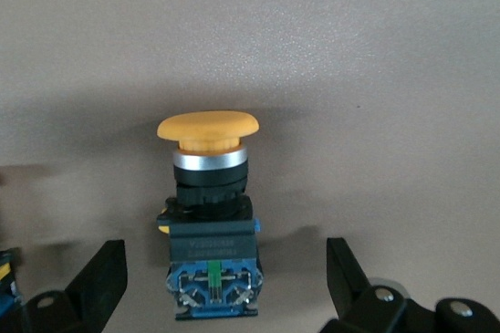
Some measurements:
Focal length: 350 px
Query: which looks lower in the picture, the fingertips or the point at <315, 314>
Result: the point at <315, 314>
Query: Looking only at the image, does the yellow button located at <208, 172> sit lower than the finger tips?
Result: no
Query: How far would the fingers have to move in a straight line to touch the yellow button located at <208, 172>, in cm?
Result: 5
